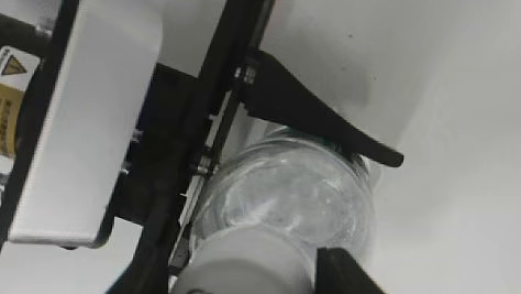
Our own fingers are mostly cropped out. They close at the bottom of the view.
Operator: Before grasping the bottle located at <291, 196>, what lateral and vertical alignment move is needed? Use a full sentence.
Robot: The planar move that aligns the end effector with the bottle located at <291, 196> is 0.014 m to the right and 0.004 m up.
